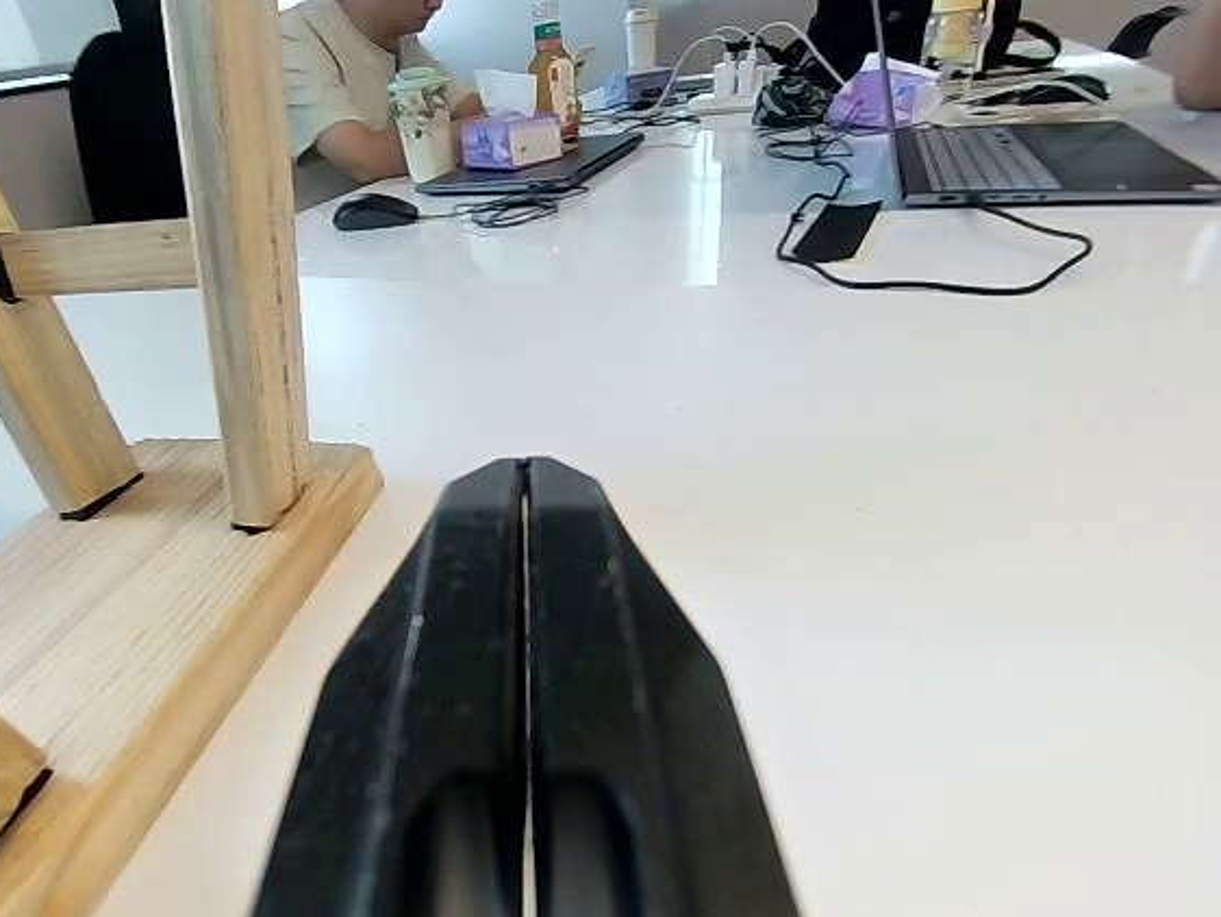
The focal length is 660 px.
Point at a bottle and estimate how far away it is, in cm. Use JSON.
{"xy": [552, 64], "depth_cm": 91.5}
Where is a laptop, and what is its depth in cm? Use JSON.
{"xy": [596, 151], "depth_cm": 94.6}
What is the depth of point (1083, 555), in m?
0.241
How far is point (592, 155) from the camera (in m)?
0.919
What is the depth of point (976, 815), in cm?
17.3
